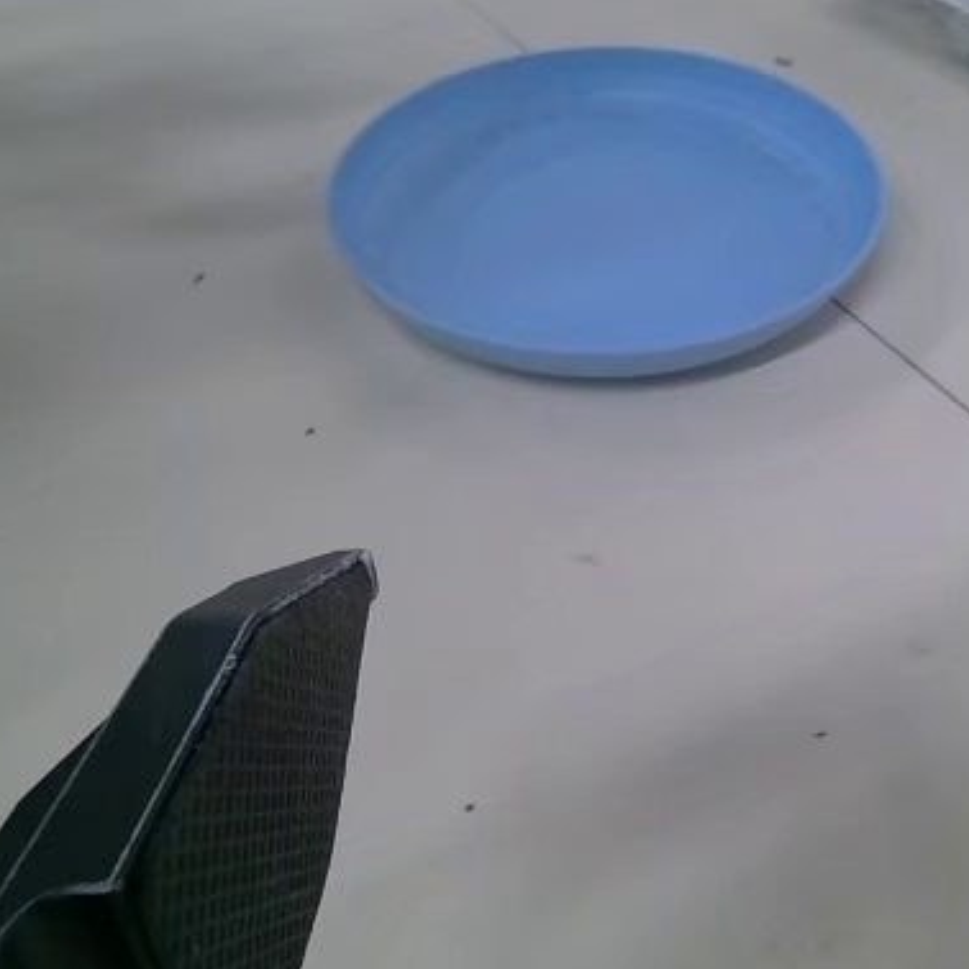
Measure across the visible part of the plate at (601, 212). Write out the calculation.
Real span ≈ 19.3 cm
Opposite edges: (329, 212), (885, 212)
Span in the image = 885 − 329 = 556 px
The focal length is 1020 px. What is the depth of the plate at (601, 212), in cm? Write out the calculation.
Distance = focal length × real span / span in the image = 1020 × 19.3 / 556 = 35.4 cm
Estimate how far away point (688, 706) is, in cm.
23.9
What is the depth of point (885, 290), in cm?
35.6
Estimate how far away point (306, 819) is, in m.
0.08
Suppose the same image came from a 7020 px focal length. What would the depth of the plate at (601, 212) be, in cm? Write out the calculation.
Distance = focal length × real span / span in the image = 7020 × 19.3 / 556 = 243.7 cm
